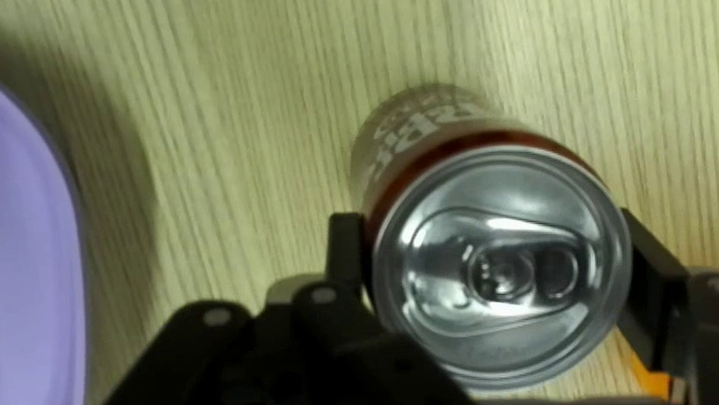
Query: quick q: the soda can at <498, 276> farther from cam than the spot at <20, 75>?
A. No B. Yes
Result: A
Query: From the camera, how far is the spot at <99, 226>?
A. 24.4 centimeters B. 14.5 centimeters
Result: A
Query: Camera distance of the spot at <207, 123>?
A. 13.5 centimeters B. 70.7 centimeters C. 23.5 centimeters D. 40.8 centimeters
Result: C
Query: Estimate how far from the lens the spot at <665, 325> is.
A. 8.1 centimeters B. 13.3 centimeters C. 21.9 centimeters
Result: B
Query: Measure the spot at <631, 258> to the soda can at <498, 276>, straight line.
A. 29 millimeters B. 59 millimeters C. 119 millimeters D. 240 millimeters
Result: A
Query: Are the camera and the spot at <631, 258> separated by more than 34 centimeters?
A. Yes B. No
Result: B
